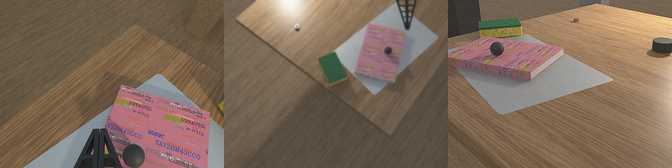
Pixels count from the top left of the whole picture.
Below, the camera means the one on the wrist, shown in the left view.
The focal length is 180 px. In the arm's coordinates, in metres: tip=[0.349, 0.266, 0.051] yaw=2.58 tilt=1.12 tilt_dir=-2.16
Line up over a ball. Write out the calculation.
Ball: at (133, 155)
Where the gripper would land if lowered straight down: (101, 165)
Error right in the image ≈ 0.040 m
Error up in the image ≈ 0.005 m
Image right, in the arm's axes = (cos(yaw), sin(yaw)) = (cos(2.58), sin(2.58)) = (-0.846, 0.533)
Image up, in the arm's axes = (-sin(yaw), cos(yaw)) = (-0.533, -0.846)
Move = error right · image right + error up · image up = 0.040 · (-0.846, 0.533) + 0.005 · (-0.533, -0.846) = (-0.037, 0.017) m
New position = tip + move = (0.349, 0.266) + (-0.037, 0.017) = (0.312, 0.283) m
Length of the move = √((-0.037)² + 0.017²) = 0.041 m
Already lined up (within 0.02 m)? 0.041 ≥ 0.02, so no
